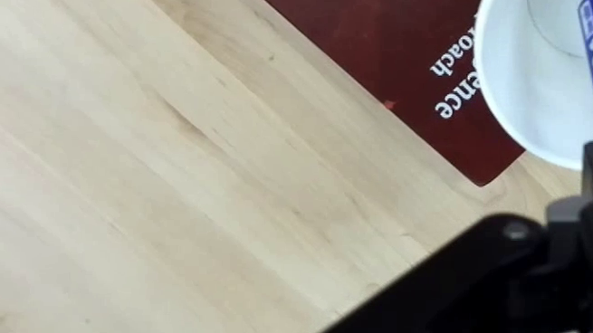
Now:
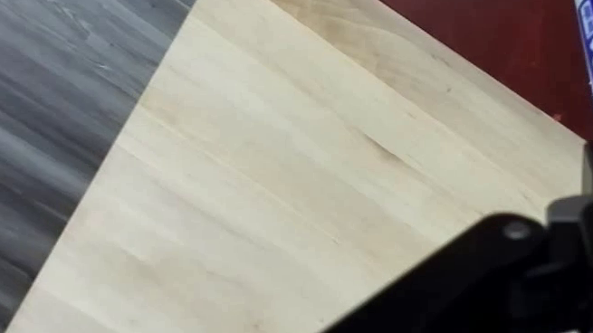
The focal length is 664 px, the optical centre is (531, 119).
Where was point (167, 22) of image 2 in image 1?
out of view
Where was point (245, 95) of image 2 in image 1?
[14, 28]
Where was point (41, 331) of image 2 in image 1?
out of view
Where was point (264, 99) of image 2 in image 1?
[38, 37]
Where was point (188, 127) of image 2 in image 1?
out of view
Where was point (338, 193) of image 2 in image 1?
[122, 166]
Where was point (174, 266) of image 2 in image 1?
out of view
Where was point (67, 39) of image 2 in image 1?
out of view
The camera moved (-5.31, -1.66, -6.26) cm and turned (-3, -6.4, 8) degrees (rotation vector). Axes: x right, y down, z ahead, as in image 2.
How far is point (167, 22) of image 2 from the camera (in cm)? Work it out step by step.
In image 1: out of view, so can't triangulate
Depth by eye ≈ 139.8 cm
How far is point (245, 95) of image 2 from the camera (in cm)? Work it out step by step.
In image 1: (14, 28)
Lens distortion: small
With the camera's turn undone = (14, 28) rotated by (3, 6.4, -8) degrees = (112, 64)
Disparity in x = 112 − 245 = -133 px
Pixels from centre = 112 − 531 = -419 px
Depth = (focal length × move right − pixels from centre × move ahead) / disparity = (664 × (-5.31) − (-419) × (-6.26)) / (-133) = (-3525.84 − 2622.94) / (-133) = -6148.78 / (-133) = 46.2 cm
